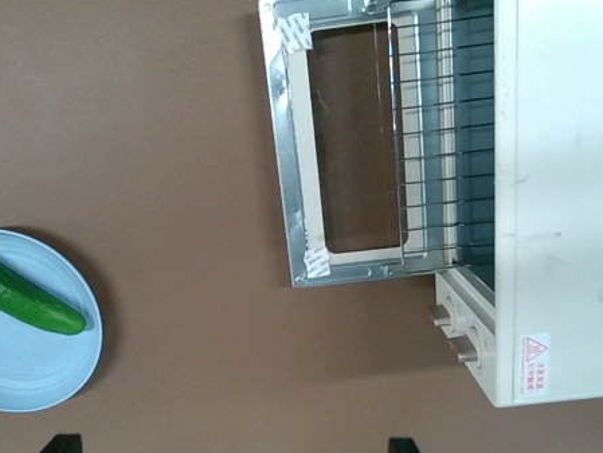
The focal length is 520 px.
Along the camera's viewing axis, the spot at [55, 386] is fifty-nine centimetres out.
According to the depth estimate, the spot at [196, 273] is fifty-nine centimetres from the camera.
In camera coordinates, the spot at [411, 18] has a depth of fifty centimetres.
